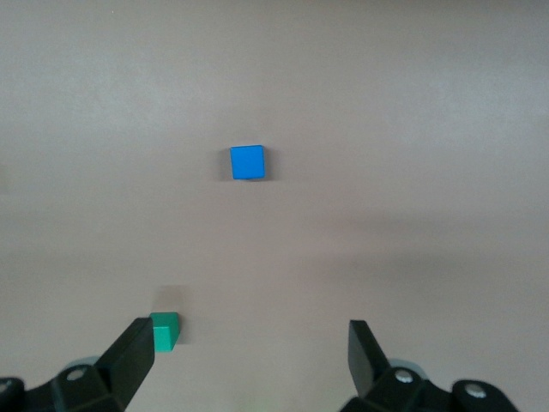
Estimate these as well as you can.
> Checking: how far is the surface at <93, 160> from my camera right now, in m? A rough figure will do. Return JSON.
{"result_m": 0.56}
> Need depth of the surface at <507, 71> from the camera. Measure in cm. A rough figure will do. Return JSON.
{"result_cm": 54}
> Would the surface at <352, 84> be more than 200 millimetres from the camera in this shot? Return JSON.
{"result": true}
